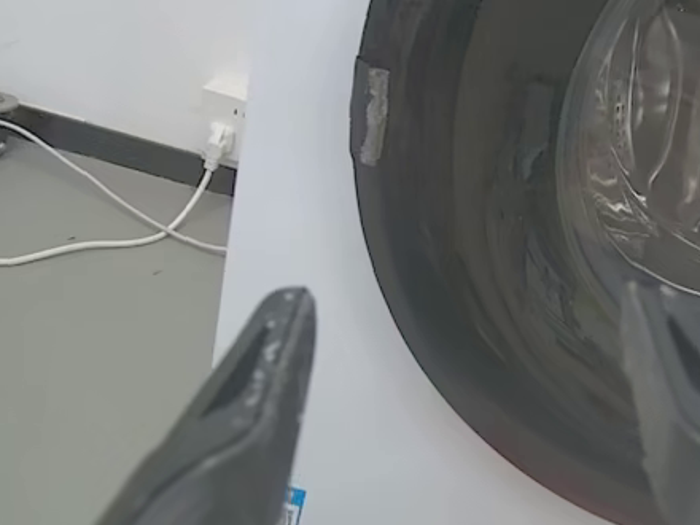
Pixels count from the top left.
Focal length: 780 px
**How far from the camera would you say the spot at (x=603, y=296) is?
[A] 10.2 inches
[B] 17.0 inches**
B

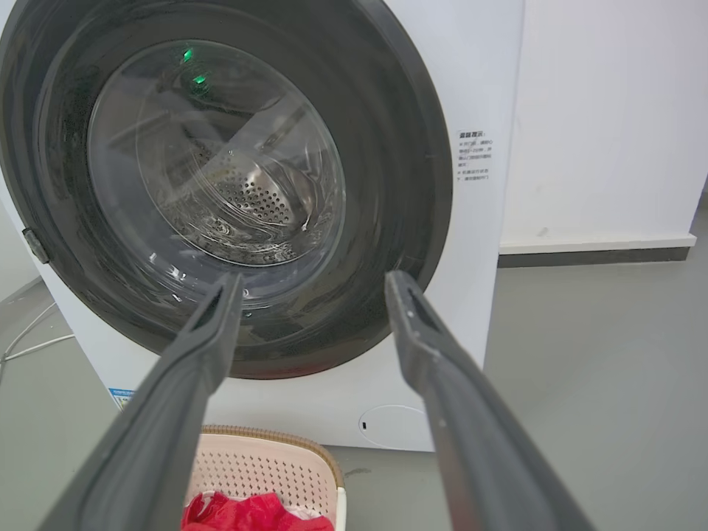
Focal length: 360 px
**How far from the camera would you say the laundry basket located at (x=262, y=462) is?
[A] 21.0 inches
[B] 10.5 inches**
A

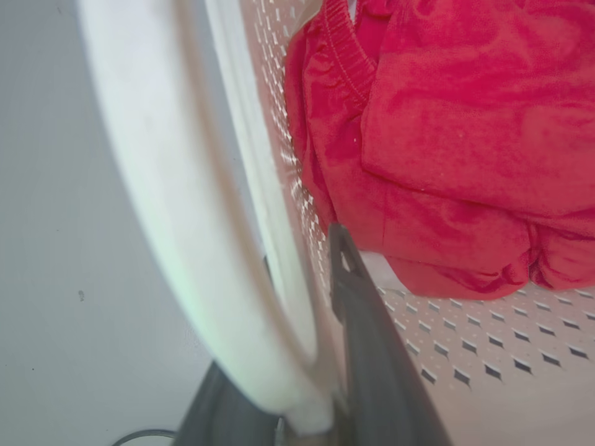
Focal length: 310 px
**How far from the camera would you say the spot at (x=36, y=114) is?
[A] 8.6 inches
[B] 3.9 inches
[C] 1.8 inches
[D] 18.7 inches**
D

